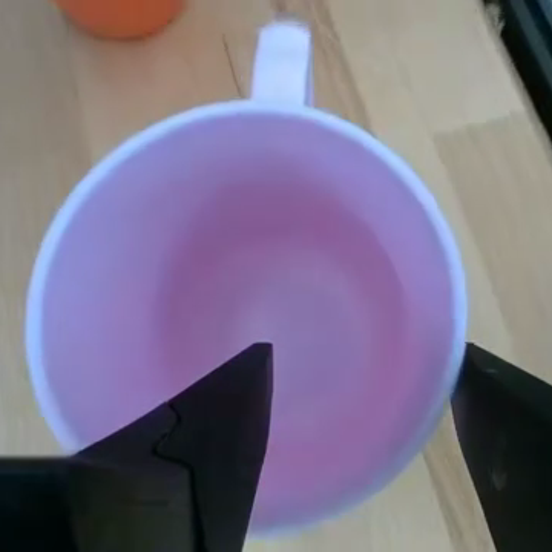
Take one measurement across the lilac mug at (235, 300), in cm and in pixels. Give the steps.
True size ≈ 8.5 cm
Opposite edges: (114, 152), (386, 484)
Apparent size = √((386 - 114)² + (484 - 152)²) = 429 px
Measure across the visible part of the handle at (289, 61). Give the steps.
True size ≈ 1.4 cm
Opposite edges: (253, 59), (309, 63)
Apparent size = √((309 - 253)² + (63 - 59)²) = 56 px
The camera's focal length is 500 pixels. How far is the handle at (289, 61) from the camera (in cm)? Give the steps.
Depth = focal length × true size / apparent size = 500 × 1.4 / 56 = 12.5 cm
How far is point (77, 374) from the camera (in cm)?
9.9
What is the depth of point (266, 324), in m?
0.15
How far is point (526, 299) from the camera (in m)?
0.20
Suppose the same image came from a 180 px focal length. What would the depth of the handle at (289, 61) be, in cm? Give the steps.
Depth = focal length × true size / apparent size = 180 × 1.4 / 56 = 4.5 cm
